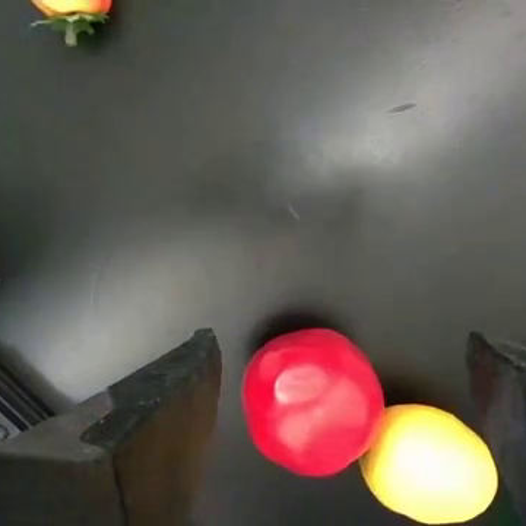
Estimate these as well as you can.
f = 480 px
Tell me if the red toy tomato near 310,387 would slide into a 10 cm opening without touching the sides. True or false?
true
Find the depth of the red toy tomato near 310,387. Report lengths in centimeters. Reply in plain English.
The red toy tomato near 310,387 sits 21.3 cm from the camera.
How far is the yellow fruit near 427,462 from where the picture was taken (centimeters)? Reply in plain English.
The depth of the yellow fruit near 427,462 is 23.4 cm.
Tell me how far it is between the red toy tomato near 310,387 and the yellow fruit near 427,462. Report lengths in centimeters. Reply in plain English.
A string stretched from the red toy tomato near 310,387 to the yellow fruit near 427,462 would measure 7.6 cm.
